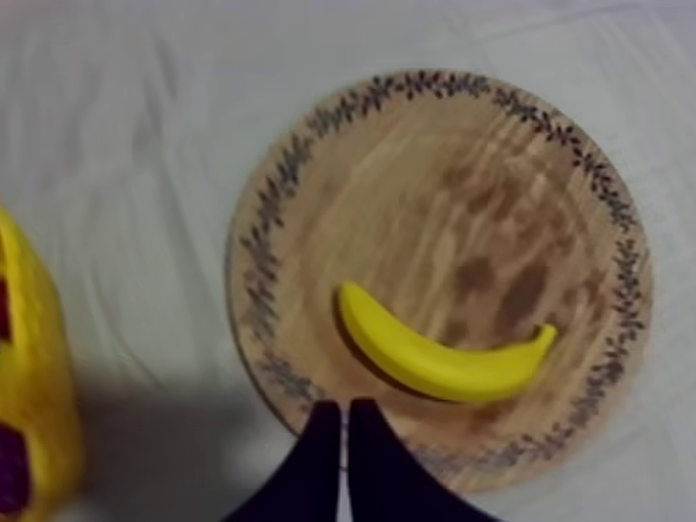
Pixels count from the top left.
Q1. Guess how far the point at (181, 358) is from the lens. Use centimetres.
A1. Approximately 37.2 cm.

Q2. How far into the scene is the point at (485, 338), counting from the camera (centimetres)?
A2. Approximately 36.9 cm.

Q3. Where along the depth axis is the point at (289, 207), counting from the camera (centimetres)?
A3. Approximately 38.6 cm.

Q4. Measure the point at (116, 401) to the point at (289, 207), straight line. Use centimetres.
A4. Approximately 19.5 cm.

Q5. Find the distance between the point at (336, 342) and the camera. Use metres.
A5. Approximately 0.363 m.

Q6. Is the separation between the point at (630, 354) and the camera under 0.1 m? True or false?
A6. False.

